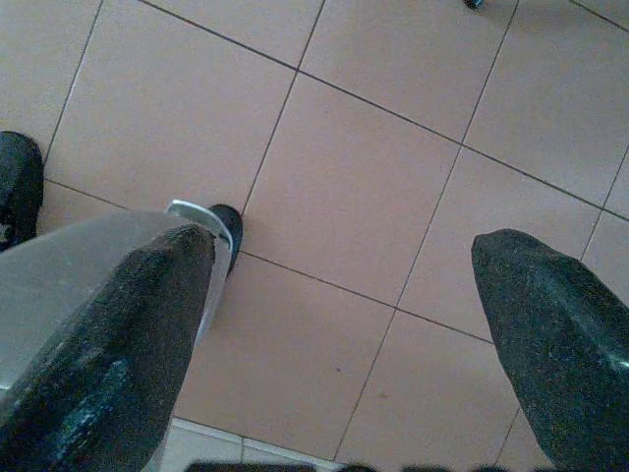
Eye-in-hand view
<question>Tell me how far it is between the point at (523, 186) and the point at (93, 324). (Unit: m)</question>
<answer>The distance from the point at (523, 186) to the point at (93, 324) is 0.736 m.</answer>
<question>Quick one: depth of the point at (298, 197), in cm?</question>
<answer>Along the camera's viewing axis, the point at (298, 197) is 63.7 cm out.</answer>
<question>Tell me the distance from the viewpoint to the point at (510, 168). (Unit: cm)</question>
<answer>Relative to the camera, the point at (510, 168) sits at a depth of 67.3 cm.</answer>
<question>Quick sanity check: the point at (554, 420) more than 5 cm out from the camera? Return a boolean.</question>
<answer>True</answer>
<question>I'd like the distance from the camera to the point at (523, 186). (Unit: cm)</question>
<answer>In camera coordinates, the point at (523, 186) has a depth of 67.8 cm.</answer>
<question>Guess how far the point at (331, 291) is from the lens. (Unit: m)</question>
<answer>In this image, the depth of the point at (331, 291) is roughly 0.663 m.</answer>
